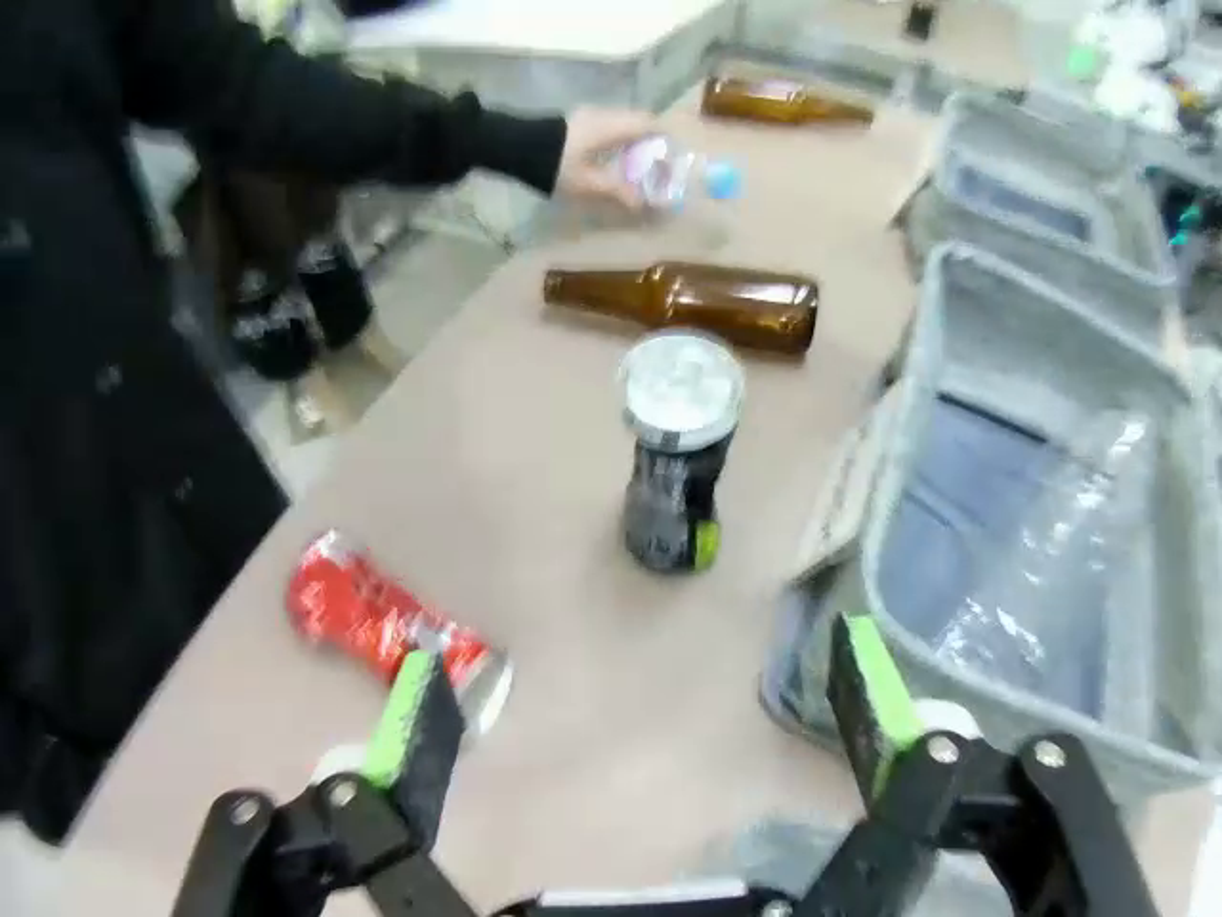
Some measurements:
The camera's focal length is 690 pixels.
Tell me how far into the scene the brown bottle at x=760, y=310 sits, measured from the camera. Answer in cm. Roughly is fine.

44 centimetres

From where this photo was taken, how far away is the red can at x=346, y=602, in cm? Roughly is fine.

32 centimetres

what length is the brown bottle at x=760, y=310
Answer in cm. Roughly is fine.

19 centimetres

